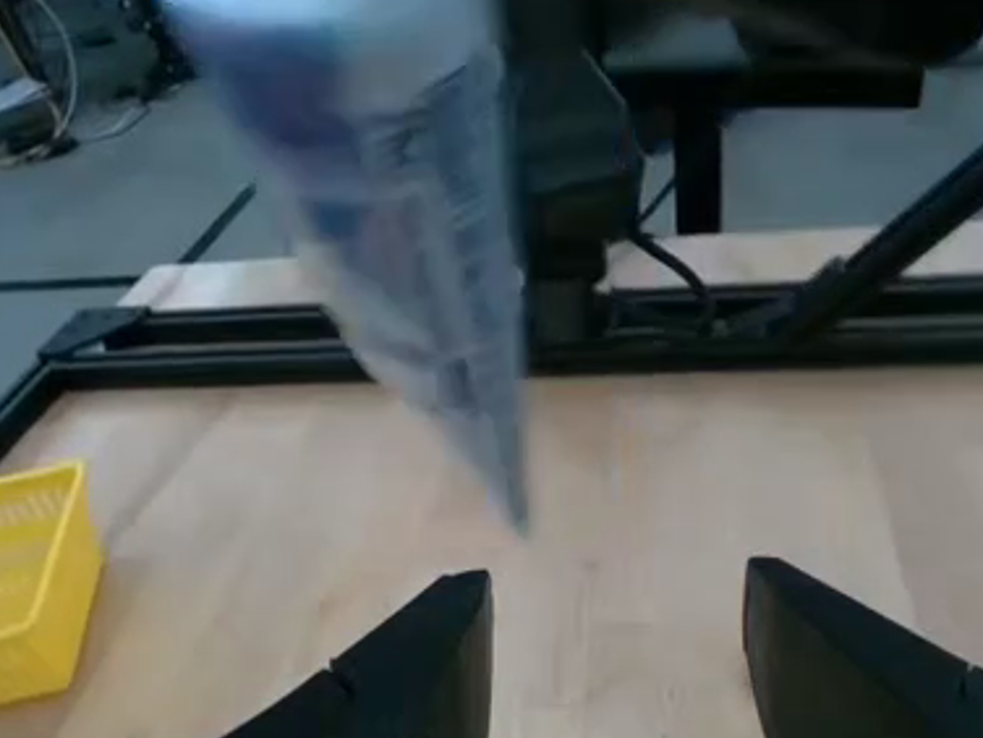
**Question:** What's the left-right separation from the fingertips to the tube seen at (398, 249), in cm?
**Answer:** left 2.1 cm

